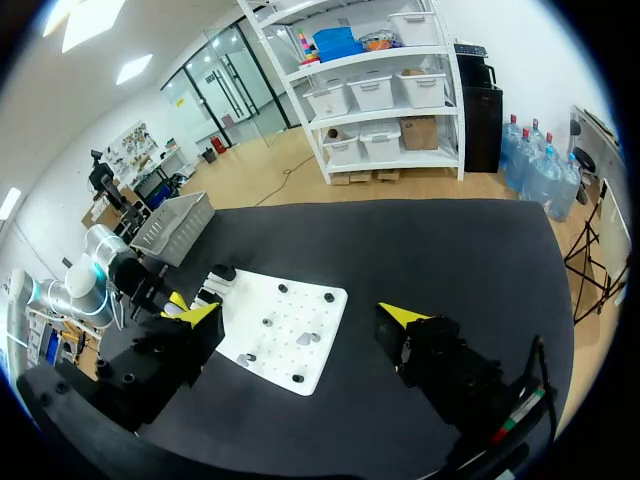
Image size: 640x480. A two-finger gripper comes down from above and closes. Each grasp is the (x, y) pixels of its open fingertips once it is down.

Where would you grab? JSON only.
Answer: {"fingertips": [[211, 283], [244, 265]]}

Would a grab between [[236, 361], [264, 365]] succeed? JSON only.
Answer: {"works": true}

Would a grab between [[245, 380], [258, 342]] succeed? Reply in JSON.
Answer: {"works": true}

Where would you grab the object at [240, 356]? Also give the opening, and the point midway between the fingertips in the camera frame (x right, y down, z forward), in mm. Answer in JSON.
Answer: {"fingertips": [[246, 371], [252, 349]], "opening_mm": 36, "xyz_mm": [-82, 181, 254]}

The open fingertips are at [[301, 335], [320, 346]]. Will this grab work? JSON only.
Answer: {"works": true}

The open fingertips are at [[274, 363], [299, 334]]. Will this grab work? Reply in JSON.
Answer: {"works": false, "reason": "slips"}

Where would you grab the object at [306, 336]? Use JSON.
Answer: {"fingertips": [[309, 363], [312, 319]]}

